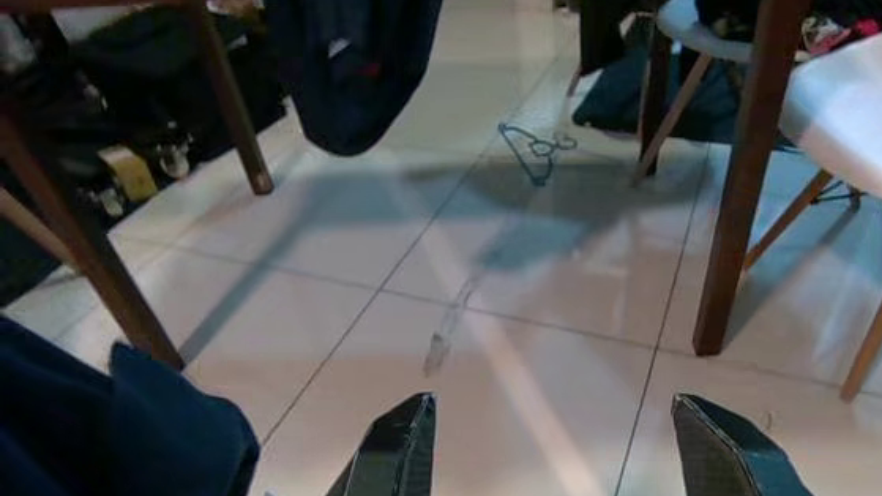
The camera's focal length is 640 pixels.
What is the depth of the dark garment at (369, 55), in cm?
69.9
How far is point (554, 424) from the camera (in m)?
1.009
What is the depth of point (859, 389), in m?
0.980
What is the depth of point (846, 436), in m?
0.948
